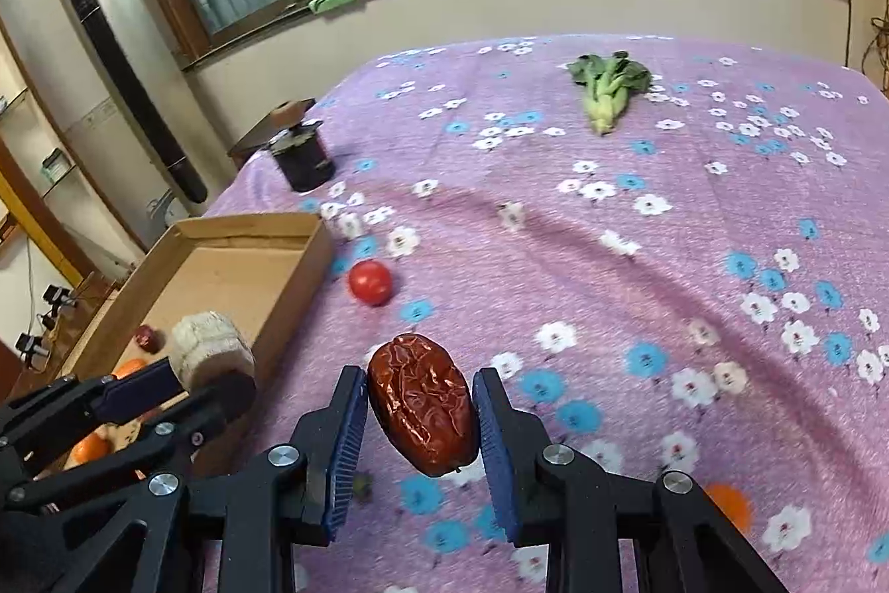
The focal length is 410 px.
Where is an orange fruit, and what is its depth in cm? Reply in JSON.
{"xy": [728, 497], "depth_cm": 11.7}
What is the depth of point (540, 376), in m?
0.202
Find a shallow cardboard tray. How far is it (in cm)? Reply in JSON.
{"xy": [257, 269], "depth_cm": 33.8}
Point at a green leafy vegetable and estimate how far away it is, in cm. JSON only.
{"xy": [610, 77], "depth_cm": 36.0}
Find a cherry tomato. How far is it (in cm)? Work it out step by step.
Pixel: (367, 278)
Opposite edges: (347, 282), (392, 282)
Apparent size = 392 − 347 = 45 px
Actual size ≈ 3.0 cm
Depth = focal length × actual size / apparent size = 410 × 3.0 / 45 = 27.3 cm
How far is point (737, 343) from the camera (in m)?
0.156
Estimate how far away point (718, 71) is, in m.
0.361
